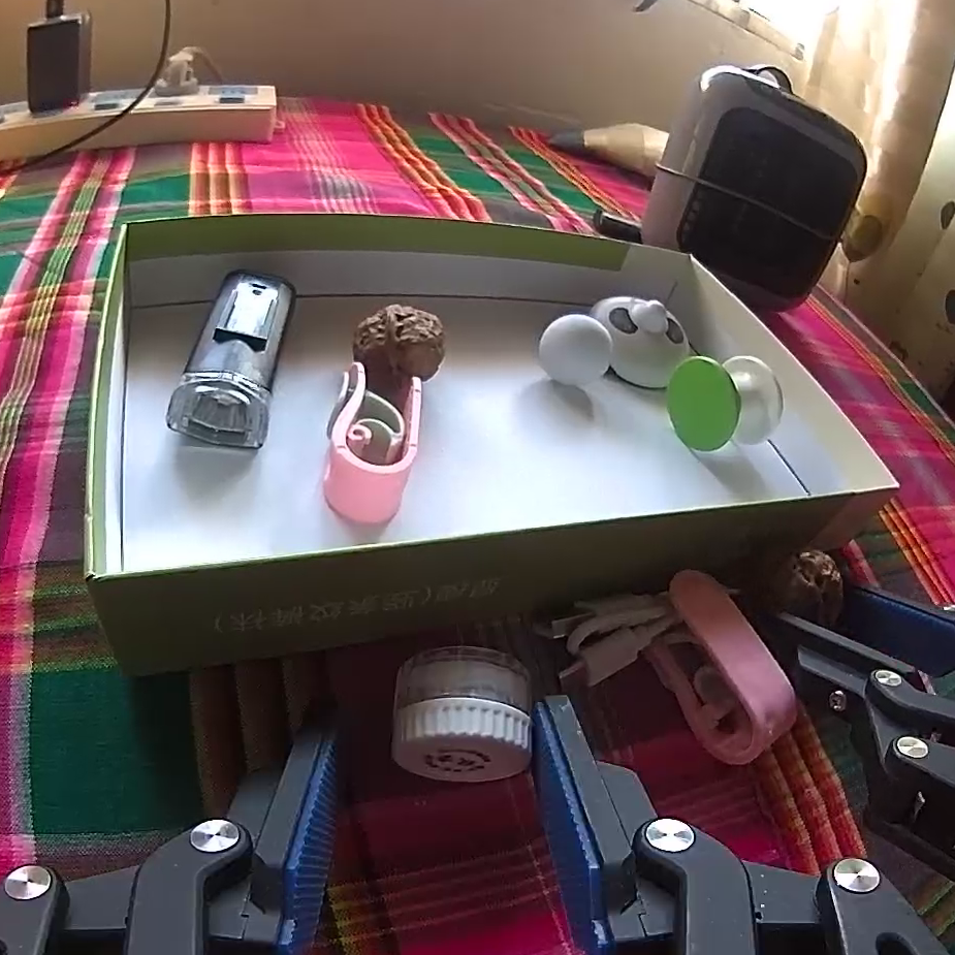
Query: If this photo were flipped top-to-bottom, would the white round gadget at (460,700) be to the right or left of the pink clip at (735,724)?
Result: Left
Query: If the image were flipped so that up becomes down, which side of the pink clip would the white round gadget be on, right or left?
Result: Left
